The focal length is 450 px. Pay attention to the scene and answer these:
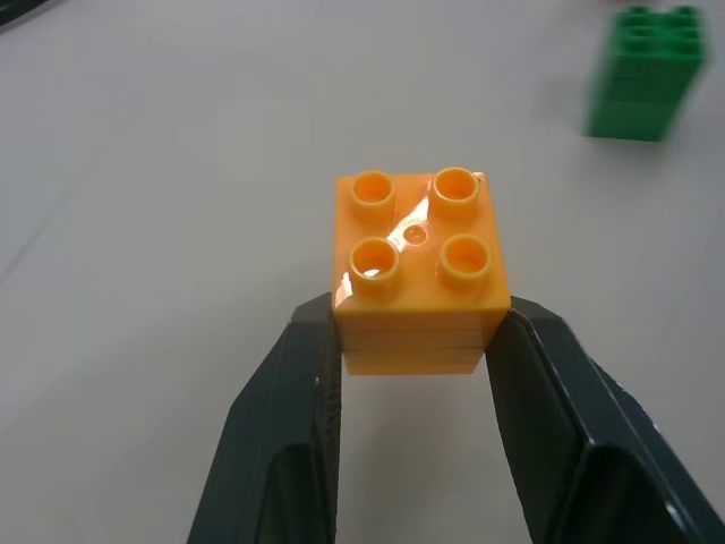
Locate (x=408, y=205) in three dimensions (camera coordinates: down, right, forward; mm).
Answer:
(-14, 9, 93)

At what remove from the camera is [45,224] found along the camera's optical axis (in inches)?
7.87

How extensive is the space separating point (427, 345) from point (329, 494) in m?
0.037

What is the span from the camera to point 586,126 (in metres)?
0.183

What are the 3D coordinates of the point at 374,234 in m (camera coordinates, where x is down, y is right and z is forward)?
(-0.008, 0.002, 0.090)

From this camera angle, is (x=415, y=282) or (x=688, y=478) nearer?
(x=688, y=478)

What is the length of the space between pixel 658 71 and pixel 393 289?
0.483 ft

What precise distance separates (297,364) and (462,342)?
38 millimetres

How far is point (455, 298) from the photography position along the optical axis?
81 mm

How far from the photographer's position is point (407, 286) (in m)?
0.083

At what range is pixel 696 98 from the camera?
0.604ft

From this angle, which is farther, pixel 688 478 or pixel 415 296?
pixel 415 296

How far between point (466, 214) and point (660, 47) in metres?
0.132

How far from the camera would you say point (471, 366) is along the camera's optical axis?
9.7 centimetres

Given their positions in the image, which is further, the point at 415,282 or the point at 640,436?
the point at 415,282

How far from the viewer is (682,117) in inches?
7.05

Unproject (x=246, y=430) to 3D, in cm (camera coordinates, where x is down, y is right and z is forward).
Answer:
(2.1, -1.6, 6.1)

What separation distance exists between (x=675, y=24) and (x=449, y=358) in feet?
0.534

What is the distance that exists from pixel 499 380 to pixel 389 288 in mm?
30

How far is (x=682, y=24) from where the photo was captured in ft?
0.535

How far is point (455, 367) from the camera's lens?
0.318 feet
